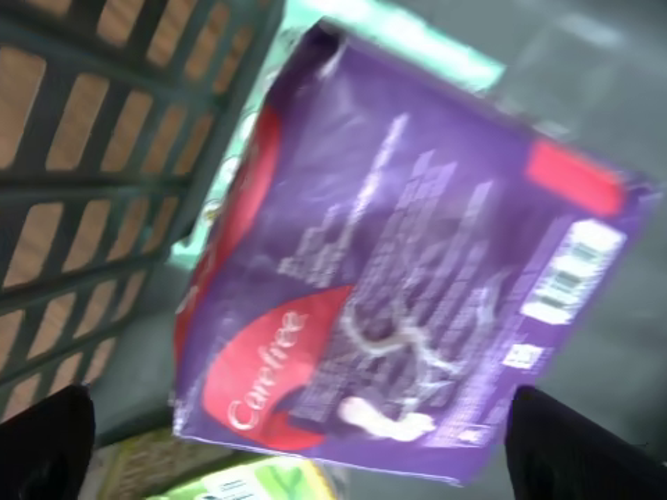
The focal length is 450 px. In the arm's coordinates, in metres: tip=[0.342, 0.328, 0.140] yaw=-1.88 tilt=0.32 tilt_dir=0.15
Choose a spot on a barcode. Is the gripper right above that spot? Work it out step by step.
Barcode: at (585, 254)
Spot straight below the gripper: (306, 349)
Gap right in the image ~ 0.081 m
Gap up in the image ~ 0.027 m
Image right, in the arm's axes = (cos(yaw), sin(yaw)) = (cos(-1.88), sin(-1.88)) = (-0.304, -0.953)
Image up, in the arm's axes = (-sin(yaw), cos(yaw)) = (0.953, -0.304)
Move = gap right * image right + gap up * image up = 0.081 * (-0.304, -0.953) + 0.027 * (0.953, -0.304) = (0.001, -0.085) m
New position = tip + move = (0.342, 0.328) + (0.001, -0.085) = (0.343, 0.243) m
Distance to move = sqrt(0.001**2 + (-0.085)**2) = 0.085 m
Lined up (within 0.02 m)? 0.085 >= 0.02, so no
